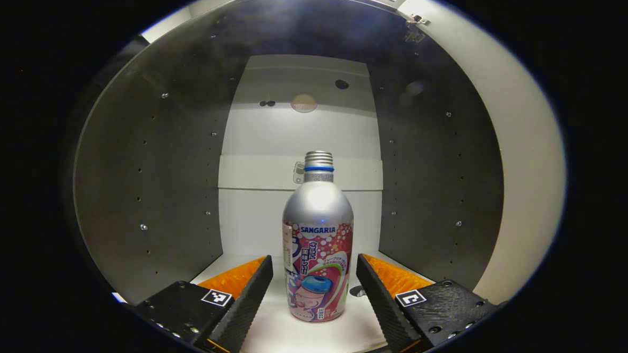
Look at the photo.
Input: Along the viewing direction, how far away is the surface at <341, 171> in cm? Round it. Digits only.
Output: 34
Input: Give me the depth of the surface at <176, 147>. Give it in cm. Round it. Digits only.
Output: 16
Input: How far does the surface at <340, 129> lie from the point of view of this shot in cm? Round it. Digits only.
Output: 35
Input: Calculate the distance from the surface at <320, 115> to the surface at <340, 129>. Give it in cm. Round it. Digits only.
Output: 6
Input: Which is farther from the spot the photo was taken from, the surface at <231, 282> or the surface at <425, 274>?
Output: surface at <425, 274>
Input: Give me the depth of the surface at <194, 210>. Give it in cm. Round it. Digits only.
Output: 21
Input: Give me the direct distance from the surface at <176, 147> to the surface at <231, 282>. Give it in cm. Round it. Digits only.
Output: 19
